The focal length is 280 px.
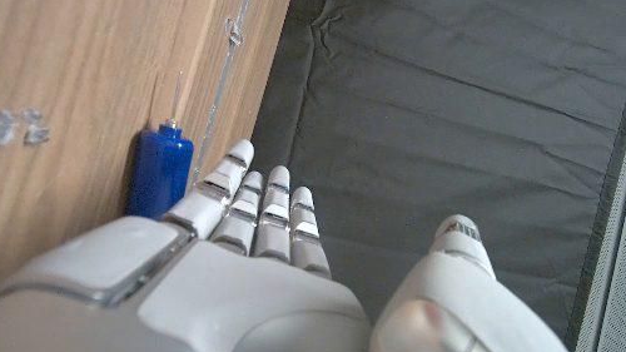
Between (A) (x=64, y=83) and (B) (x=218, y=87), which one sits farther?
(B) (x=218, y=87)

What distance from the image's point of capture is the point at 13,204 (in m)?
0.112

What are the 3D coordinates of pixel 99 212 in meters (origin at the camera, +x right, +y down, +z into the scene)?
(-0.129, 0.021, 0.166)

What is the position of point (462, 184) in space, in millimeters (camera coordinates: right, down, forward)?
(338, 20, 632)

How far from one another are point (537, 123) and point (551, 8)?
25.1 centimetres

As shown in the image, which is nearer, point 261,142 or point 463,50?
point 261,142

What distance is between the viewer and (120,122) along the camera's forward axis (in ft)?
0.543

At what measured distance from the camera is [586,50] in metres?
0.676

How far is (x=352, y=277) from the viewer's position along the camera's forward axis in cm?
59.9

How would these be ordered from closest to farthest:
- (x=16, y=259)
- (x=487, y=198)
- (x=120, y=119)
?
(x=16, y=259) → (x=120, y=119) → (x=487, y=198)

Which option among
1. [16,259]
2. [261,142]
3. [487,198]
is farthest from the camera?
[487,198]

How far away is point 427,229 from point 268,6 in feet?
1.678

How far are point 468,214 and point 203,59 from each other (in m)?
0.615

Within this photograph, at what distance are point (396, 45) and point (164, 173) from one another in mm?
586

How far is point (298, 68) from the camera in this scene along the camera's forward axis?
60.3cm

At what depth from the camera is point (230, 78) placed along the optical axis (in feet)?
1.153

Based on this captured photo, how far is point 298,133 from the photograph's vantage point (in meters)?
0.599

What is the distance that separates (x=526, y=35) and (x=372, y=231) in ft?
1.805

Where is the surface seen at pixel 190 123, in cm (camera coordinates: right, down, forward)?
(-11.6, -4.6, 26.6)

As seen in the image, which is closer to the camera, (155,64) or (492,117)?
(155,64)

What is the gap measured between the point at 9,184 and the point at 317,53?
57.0 centimetres

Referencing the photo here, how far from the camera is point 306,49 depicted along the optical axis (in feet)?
1.986

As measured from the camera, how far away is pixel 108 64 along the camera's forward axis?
0.478ft
